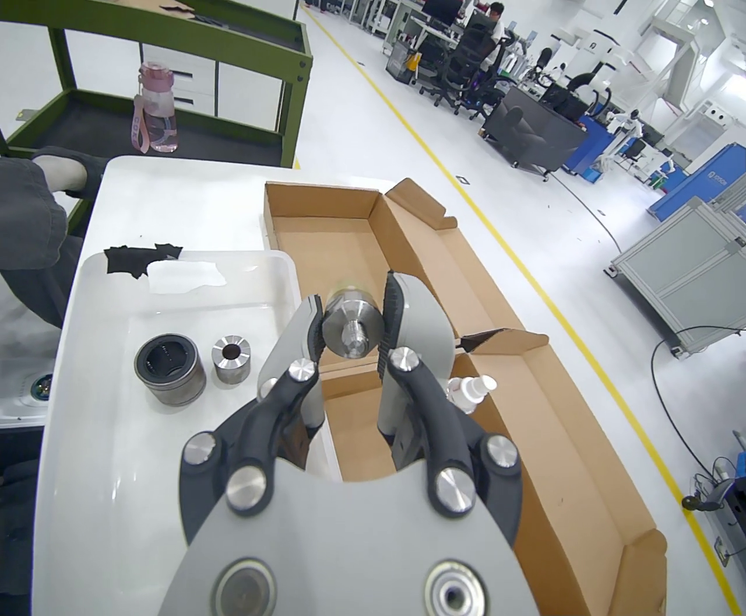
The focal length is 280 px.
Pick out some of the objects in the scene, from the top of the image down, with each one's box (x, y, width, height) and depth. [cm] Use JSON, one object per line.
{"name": "black office chair", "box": [419, 27, 76, 88], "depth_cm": 349.7}
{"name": "black office chair", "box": [460, 30, 57, 90], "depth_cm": 375.0}
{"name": "black office chair", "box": [524, 47, 29, 40], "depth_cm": 318.6}
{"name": "pink water bottle", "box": [132, 62, 46, 91], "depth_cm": 73.0}
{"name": "black office chair", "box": [621, 138, 25, 30], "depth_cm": 562.1}
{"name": "cardboard box", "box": [265, 179, 401, 437], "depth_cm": 29.5}
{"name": "white plastic tray", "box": [33, 251, 268, 365], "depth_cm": 21.4}
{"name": "white plastic bottle", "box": [446, 375, 51, 39], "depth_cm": 27.3}

